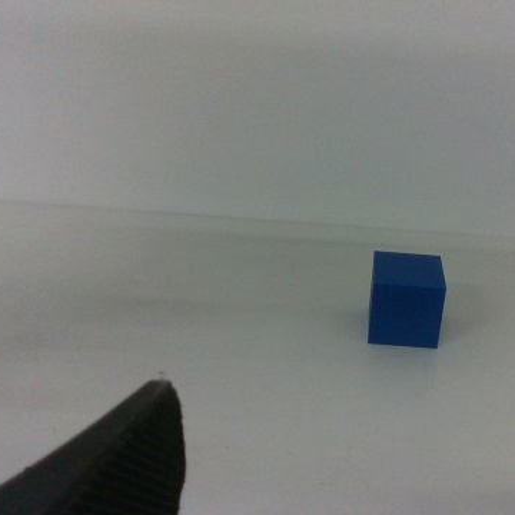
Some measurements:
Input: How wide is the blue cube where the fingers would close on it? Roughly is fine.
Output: 0.05 m
